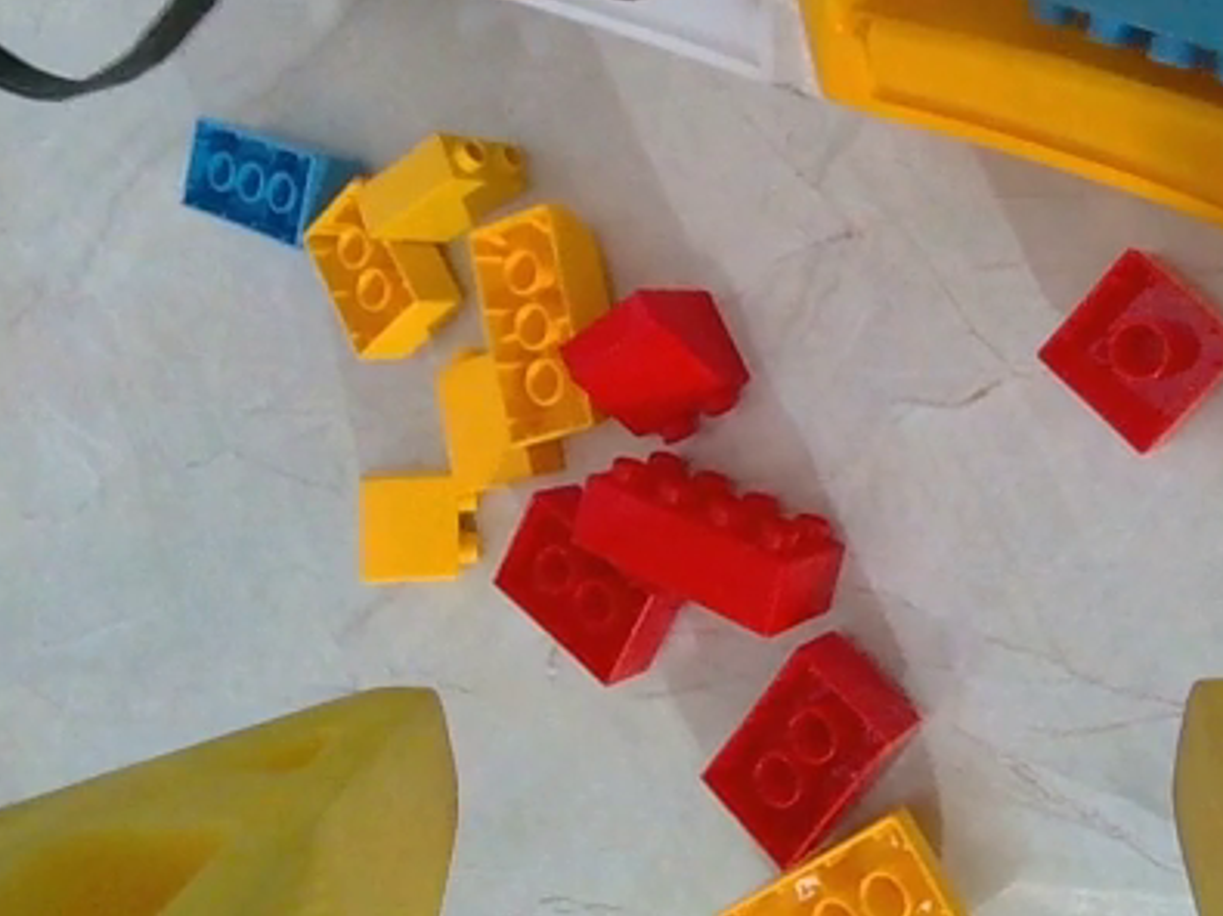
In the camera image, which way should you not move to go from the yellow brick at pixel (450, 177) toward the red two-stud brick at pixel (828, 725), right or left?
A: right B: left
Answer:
B: left
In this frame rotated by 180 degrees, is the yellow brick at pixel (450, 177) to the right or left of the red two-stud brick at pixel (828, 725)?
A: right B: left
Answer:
A: right
